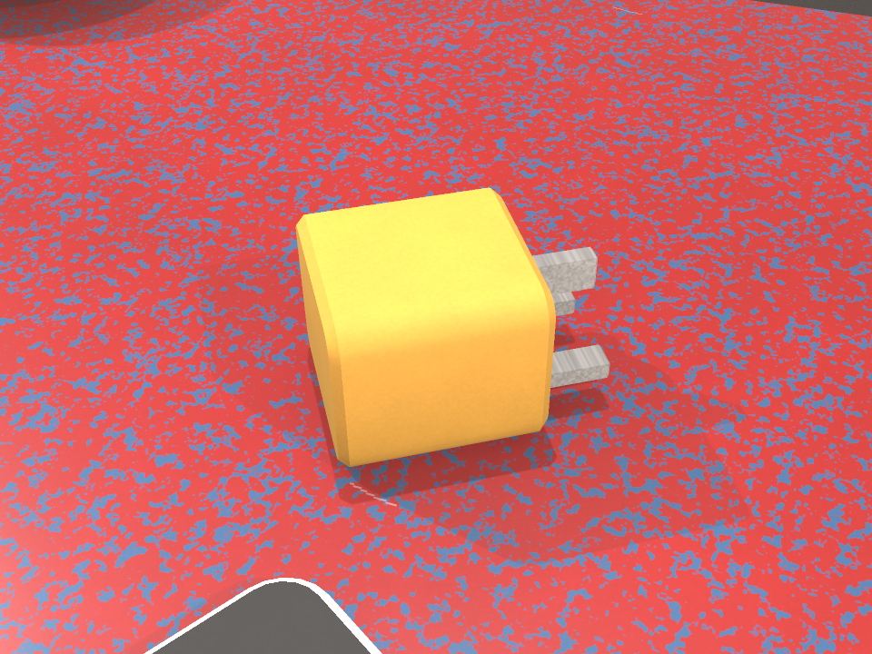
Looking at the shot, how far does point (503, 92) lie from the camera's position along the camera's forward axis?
0.345 m

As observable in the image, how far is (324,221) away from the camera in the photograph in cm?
22.7

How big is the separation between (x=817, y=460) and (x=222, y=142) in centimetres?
18.9

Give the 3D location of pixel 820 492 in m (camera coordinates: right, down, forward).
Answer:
(0.077, 0.033, 0.220)

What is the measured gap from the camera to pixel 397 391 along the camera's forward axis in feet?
0.692

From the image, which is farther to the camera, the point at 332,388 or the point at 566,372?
the point at 566,372

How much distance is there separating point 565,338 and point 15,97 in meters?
0.198

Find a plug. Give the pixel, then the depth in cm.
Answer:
(436,323), 20.5 cm

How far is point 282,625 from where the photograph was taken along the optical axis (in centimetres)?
18.9

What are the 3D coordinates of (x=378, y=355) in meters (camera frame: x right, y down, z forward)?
(-0.011, 0.005, 0.204)

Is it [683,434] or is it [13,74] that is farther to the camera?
[13,74]

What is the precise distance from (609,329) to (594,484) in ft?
0.159

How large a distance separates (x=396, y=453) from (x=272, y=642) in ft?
0.163

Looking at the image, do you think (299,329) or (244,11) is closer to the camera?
(299,329)

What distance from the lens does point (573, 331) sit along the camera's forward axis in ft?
0.847

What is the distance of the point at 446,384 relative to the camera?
213mm

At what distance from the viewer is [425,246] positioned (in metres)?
0.220

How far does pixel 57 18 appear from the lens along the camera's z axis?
1.272 feet
